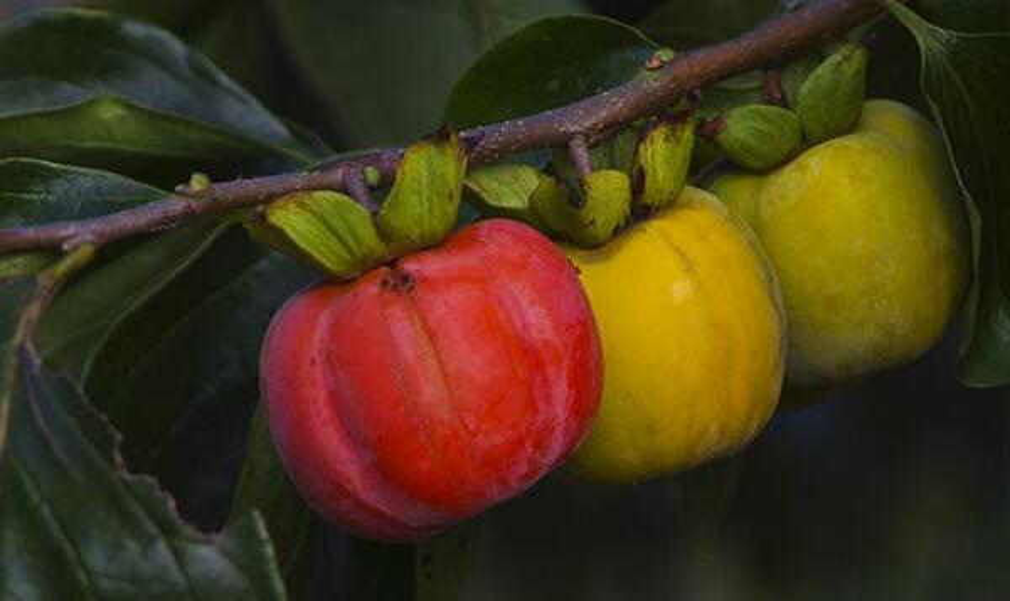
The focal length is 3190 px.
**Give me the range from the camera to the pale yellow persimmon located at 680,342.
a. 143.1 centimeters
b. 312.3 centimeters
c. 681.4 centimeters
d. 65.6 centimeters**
d

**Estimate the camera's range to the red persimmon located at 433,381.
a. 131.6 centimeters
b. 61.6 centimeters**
b

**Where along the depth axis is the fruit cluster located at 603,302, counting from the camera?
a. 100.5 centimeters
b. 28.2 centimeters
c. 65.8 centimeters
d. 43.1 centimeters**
c

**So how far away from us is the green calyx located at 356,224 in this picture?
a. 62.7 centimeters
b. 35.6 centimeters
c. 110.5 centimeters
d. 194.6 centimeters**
a

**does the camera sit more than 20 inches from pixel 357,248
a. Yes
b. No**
a

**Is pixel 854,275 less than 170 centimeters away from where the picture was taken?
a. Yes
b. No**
a

